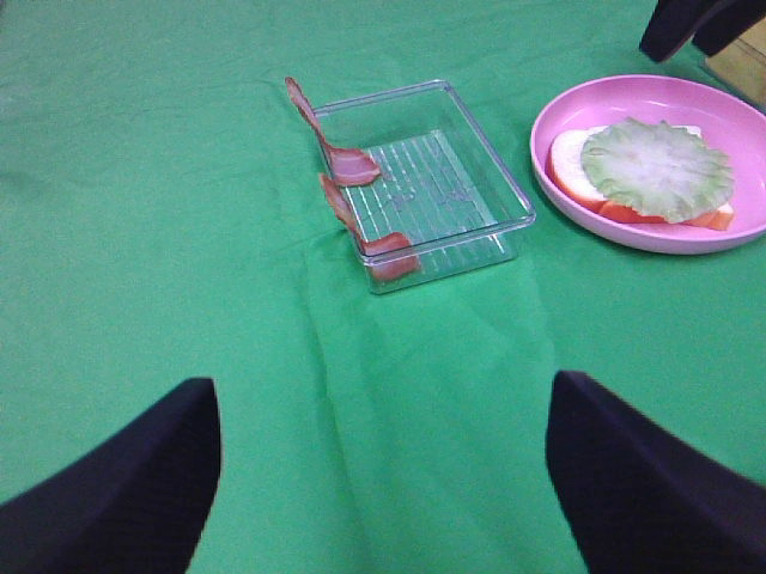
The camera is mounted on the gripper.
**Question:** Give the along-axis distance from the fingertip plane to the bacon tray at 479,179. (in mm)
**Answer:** 403 mm

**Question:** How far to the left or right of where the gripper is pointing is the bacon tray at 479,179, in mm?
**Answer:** right 91 mm

